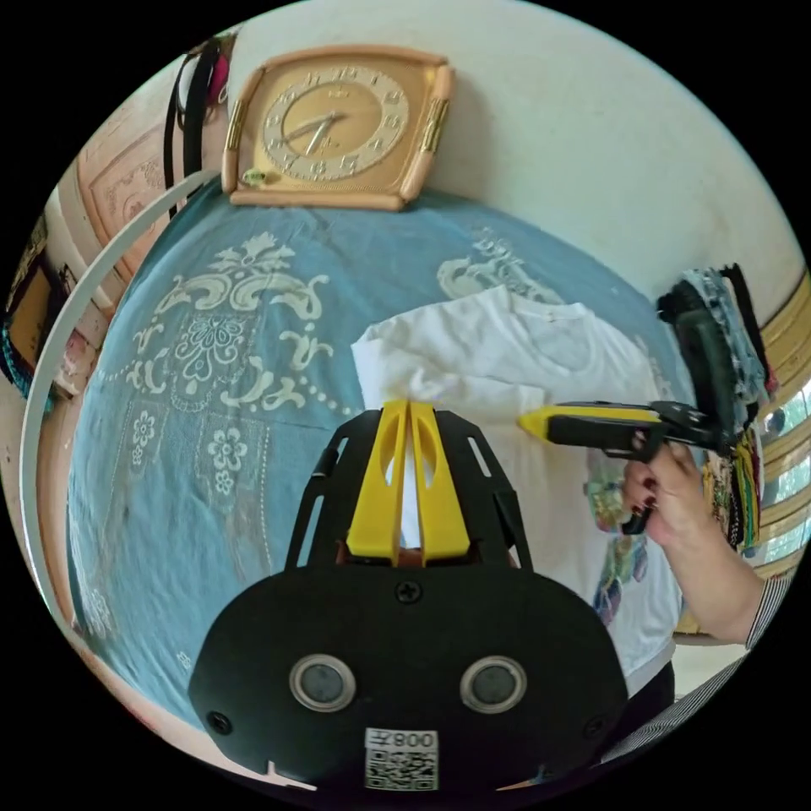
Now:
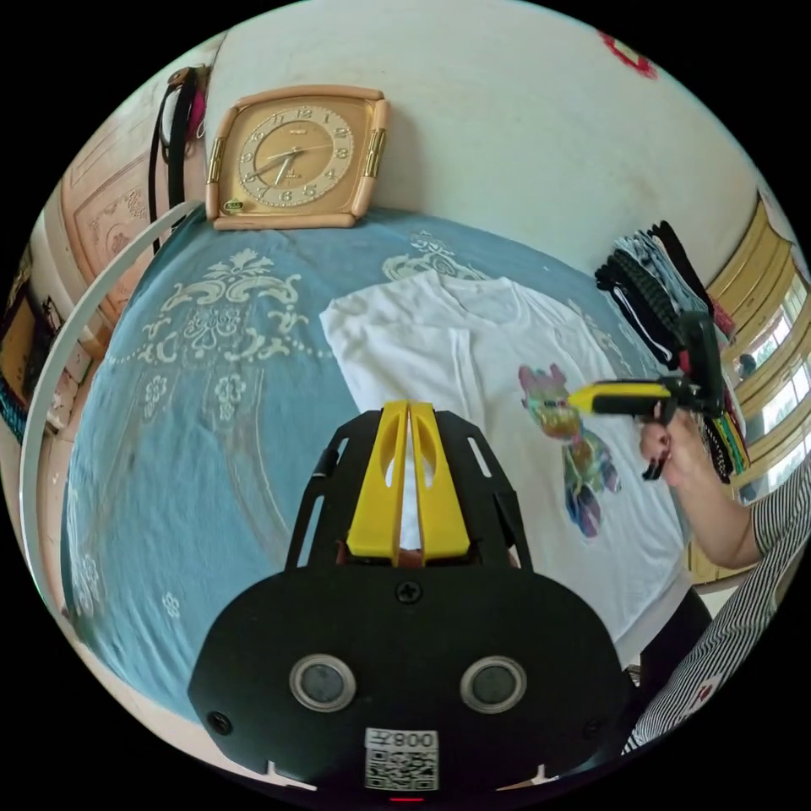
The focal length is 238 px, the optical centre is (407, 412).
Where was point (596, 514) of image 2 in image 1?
[614, 606]
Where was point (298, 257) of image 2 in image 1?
[328, 247]
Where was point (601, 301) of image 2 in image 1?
[663, 336]
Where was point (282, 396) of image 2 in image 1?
[294, 474]
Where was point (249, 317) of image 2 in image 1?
[255, 337]
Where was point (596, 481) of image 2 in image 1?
[626, 571]
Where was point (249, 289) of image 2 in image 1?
[260, 291]
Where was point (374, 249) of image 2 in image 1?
[427, 245]
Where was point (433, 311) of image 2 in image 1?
[500, 351]
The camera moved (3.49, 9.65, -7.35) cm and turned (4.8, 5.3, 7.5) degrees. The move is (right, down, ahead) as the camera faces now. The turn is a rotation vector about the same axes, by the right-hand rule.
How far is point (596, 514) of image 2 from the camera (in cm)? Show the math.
In image 1: (614, 606)
Lens distortion: too large to triangulate
Depth ≈ 25.4 cm
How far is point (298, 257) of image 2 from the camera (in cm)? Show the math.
In image 1: (328, 247)
Lens distortion: too large to triangulate
Depth ≈ 36.2 cm
